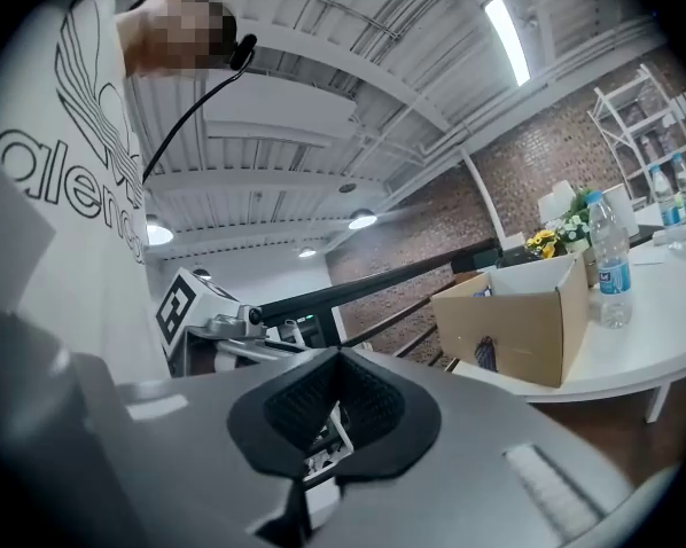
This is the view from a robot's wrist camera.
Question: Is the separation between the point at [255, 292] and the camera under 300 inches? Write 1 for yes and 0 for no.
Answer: 1

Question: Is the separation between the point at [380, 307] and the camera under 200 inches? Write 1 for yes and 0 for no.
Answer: 1

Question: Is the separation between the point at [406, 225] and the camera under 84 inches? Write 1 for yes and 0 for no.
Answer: 0

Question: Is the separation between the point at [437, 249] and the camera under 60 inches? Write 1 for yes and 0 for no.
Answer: 0

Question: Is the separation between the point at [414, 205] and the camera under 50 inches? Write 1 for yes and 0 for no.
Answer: 0

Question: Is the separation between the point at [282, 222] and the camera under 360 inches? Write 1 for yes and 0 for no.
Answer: 1

